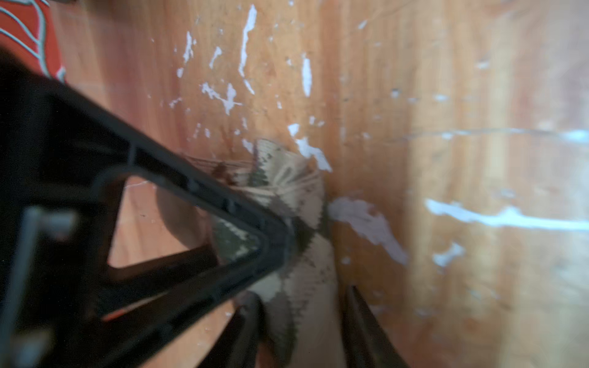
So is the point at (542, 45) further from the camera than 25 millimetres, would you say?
yes
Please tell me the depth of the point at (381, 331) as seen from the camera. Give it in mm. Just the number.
67
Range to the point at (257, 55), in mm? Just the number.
108
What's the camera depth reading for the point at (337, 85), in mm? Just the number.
86
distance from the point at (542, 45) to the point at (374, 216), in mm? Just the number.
65
